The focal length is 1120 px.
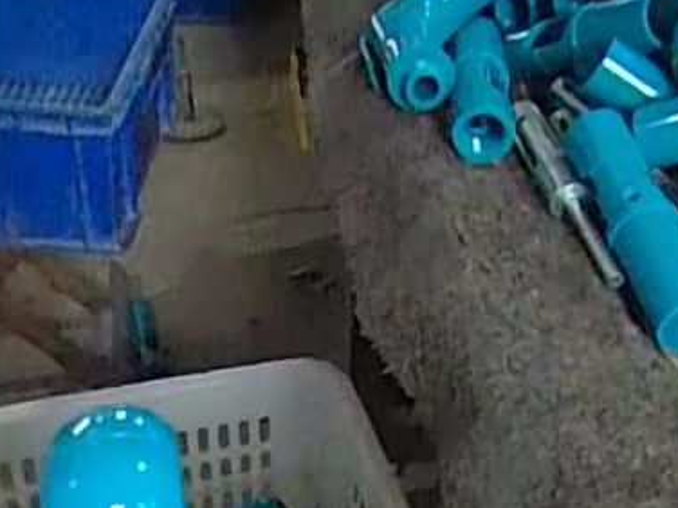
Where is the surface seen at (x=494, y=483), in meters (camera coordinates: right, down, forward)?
(0.052, 0.076, 0.368)

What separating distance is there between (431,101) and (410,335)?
0.12 m

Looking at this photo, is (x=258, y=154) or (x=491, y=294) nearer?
(x=491, y=294)

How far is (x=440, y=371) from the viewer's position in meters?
0.41

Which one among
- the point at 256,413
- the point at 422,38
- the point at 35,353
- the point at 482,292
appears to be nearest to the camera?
the point at 482,292

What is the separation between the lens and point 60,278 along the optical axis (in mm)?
1309

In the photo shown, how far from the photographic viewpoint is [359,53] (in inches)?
20.81

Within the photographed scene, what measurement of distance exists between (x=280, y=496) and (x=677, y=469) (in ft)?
1.92

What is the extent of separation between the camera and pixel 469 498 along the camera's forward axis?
0.37m

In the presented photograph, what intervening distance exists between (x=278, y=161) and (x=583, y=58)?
844 millimetres

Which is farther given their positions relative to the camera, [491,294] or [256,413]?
[256,413]

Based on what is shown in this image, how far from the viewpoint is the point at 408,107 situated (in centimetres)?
50.5

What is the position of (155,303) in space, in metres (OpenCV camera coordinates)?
(-0.214, 0.059, 1.331)

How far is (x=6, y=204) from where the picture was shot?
3.065ft

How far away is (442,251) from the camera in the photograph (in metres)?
0.44

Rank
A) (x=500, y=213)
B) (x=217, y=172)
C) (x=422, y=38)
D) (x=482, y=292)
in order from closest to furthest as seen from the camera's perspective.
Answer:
1. (x=482, y=292)
2. (x=500, y=213)
3. (x=422, y=38)
4. (x=217, y=172)

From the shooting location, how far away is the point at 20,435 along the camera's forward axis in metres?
0.79

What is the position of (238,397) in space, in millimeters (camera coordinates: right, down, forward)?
(-73, 105, 825)

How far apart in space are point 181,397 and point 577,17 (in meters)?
0.44

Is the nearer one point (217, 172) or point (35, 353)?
point (35, 353)

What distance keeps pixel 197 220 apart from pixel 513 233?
0.94m

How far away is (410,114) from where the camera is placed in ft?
1.64

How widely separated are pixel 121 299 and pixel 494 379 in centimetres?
100.3
